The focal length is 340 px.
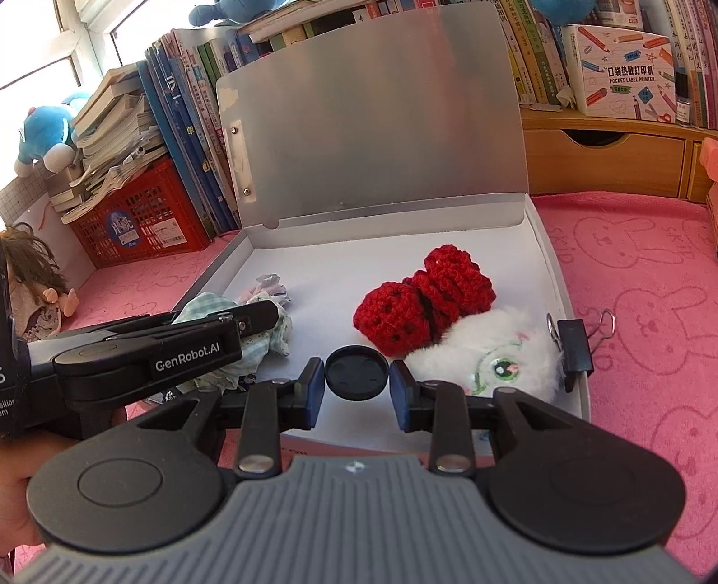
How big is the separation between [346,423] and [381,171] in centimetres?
23.2

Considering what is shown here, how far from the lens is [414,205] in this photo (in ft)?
0.965

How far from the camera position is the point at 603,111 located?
0.227 m

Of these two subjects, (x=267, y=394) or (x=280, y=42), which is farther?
(x=280, y=42)

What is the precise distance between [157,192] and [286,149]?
0.711 feet

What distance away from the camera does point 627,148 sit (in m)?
0.230

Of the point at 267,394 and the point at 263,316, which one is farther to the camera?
the point at 263,316

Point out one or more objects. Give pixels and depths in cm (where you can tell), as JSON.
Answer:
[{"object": "doll", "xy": [30, 287]}, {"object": "black round cap", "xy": [356, 373], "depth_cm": 14.3}, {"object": "red crochet bow", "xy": [423, 300], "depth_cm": 19.1}, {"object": "black binder clip", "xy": [575, 344], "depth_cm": 13.8}, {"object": "open grey file box", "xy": [557, 269], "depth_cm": 18.1}, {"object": "white plush toy", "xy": [496, 355], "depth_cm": 14.2}]

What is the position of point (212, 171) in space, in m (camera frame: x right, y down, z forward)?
(-0.187, -0.152, 0.381)

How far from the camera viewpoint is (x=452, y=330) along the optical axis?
0.177 m

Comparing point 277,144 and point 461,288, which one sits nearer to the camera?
point 461,288

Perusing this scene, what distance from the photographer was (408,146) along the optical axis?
0.953 feet

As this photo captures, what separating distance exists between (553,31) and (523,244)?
0.812ft

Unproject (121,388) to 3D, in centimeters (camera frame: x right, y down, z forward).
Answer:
(-8.6, 3.5, 9.6)

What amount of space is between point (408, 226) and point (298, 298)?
11.9 centimetres

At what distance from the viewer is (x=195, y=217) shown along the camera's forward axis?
41.8 cm

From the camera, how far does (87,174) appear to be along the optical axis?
1.040 feet

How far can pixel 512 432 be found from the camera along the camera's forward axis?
6.5 centimetres
